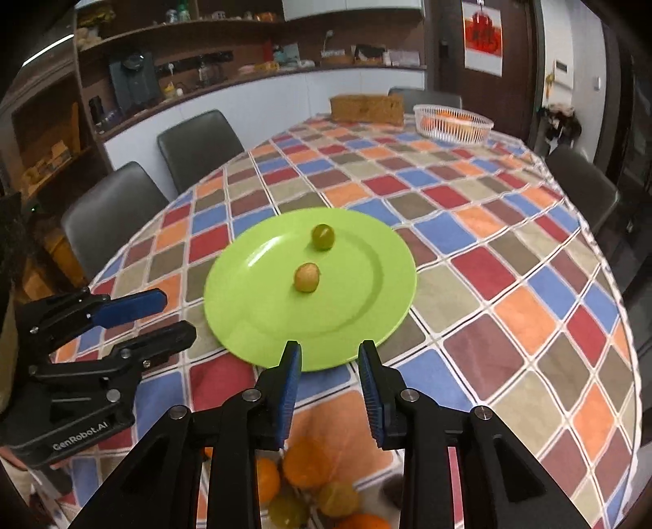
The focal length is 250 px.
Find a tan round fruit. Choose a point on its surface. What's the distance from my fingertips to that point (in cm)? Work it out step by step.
Where the fingertips would meet: at (331, 349), depth ≈ 12.9 cm
Tan round fruit: at (306, 276), depth ≈ 24.1 cm
Ahead = object depth - fingertip depth = 24.1 - 12.9 = 11.2 cm
Right of the fingertips ≈ -2.3 cm
Down from the fingertips ≈ -4.0 cm
Straight-line distance = √(ahead² + right² + down²) = √(11.2² + (-2.3)² + (-4.0)²) = 12.1 cm
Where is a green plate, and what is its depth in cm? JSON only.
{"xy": [254, 309], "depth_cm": 24.3}
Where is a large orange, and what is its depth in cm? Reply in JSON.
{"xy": [306, 469], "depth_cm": 12.7}
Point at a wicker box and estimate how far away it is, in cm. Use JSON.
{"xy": [367, 109], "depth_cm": 70.8}
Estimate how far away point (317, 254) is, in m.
0.29
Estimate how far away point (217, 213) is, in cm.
40.0
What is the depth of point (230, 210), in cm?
39.8
